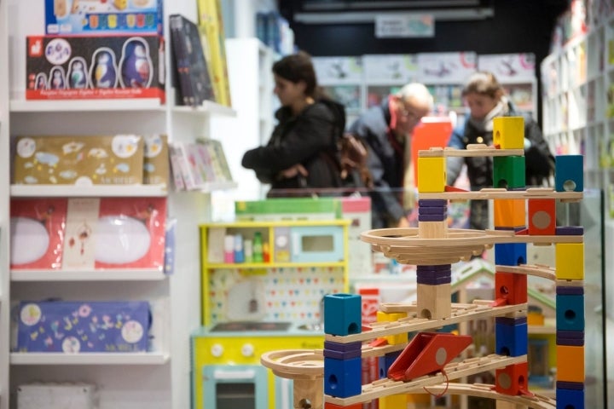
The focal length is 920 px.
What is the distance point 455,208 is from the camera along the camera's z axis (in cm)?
473

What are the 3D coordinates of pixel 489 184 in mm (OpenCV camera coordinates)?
(977, -108, 4910)

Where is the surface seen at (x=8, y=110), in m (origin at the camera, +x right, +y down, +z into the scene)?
(-1.20, -0.38, 3.66)

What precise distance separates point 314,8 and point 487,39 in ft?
7.51

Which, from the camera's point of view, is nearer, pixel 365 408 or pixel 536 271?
pixel 536 271

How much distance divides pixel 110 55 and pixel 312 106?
1.37m

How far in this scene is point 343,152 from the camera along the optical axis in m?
5.20

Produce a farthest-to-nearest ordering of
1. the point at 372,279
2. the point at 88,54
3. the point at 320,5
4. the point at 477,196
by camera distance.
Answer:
the point at 320,5, the point at 372,279, the point at 88,54, the point at 477,196

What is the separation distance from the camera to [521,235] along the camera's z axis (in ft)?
8.83

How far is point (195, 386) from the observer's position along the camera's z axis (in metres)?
4.12

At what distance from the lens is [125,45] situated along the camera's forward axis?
11.9 feet

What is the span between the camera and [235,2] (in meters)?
7.71

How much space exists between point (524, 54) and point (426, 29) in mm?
1316

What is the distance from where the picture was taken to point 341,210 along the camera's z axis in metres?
4.52

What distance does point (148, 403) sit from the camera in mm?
3805

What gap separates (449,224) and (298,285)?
1014 millimetres

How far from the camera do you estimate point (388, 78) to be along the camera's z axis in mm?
10953

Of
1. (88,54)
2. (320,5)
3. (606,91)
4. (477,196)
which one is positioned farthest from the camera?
(320,5)

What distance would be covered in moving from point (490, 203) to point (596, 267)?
2.47ft

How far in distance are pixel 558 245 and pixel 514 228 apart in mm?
242

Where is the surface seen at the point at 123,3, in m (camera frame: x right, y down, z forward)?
(-0.74, -0.80, 3.67)

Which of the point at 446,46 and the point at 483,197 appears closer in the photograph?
the point at 483,197
